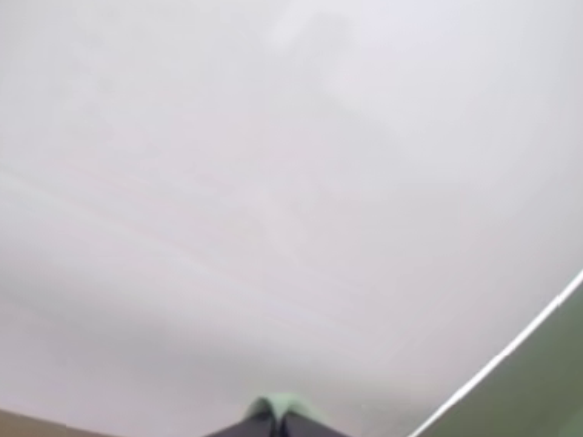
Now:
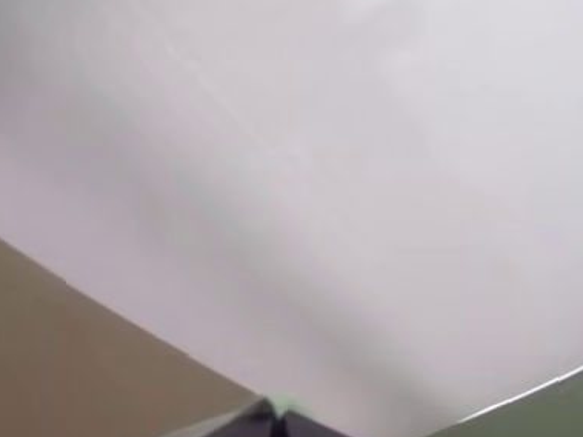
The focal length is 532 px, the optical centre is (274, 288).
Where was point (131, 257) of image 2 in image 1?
[60, 364]
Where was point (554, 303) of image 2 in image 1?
[475, 267]
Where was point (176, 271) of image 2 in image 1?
[102, 363]
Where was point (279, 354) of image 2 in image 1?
[232, 403]
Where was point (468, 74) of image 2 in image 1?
[257, 108]
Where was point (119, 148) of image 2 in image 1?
[7, 282]
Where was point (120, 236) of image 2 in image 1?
[43, 349]
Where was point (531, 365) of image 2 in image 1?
[489, 329]
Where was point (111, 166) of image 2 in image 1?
[8, 298]
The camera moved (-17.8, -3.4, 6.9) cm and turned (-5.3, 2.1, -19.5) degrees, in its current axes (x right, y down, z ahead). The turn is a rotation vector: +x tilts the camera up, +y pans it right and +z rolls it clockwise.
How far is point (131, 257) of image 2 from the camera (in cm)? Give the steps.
In image 1: (60, 364)
Lens distortion: too large to triangulate
Estimated depth ~ 70.3 cm
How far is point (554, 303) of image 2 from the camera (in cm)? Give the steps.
In image 1: (475, 267)
Lens distortion: too large to triangulate
Estimated depth ~ 93.0 cm
